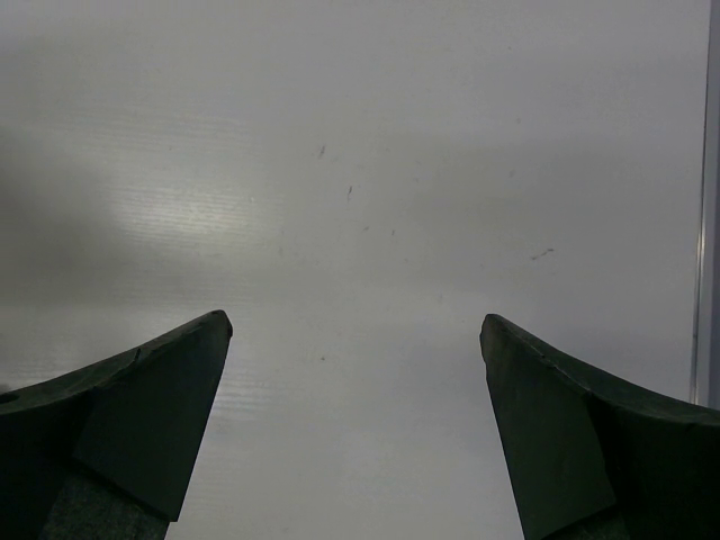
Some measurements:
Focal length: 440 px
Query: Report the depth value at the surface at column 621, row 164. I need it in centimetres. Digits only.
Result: 33
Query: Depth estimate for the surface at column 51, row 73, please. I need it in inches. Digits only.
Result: 13
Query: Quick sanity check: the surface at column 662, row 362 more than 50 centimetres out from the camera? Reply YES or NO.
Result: NO
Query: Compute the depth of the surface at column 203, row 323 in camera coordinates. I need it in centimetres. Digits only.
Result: 13
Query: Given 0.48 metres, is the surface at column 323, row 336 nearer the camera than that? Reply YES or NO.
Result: YES
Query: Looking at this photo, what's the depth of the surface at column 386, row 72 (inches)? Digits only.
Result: 13
